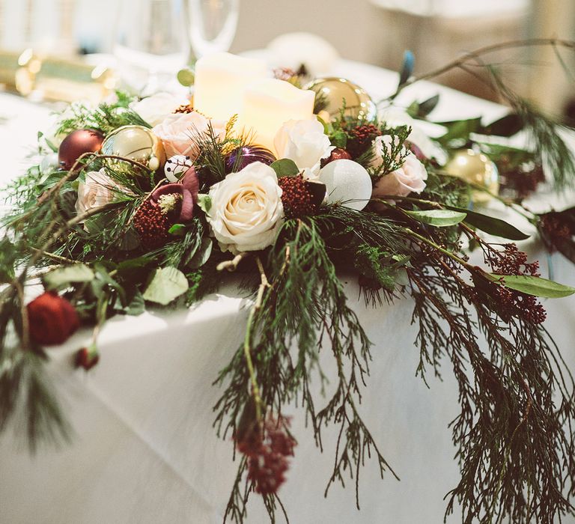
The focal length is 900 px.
[INFO] the white bauble at [347, 183] observed depth: 98 centimeters
[INFO] range delta the gold bauble at [343, 96] minus the purple bauble at [247, 157]: 18 centimeters
[INFO] camera depth of pixel [84, 449]: 86 centimeters
[INFO] extra camera distance the white pillar candle at [273, 108] compared to the cedar foliage sprig at [307, 327]: 18 centimeters
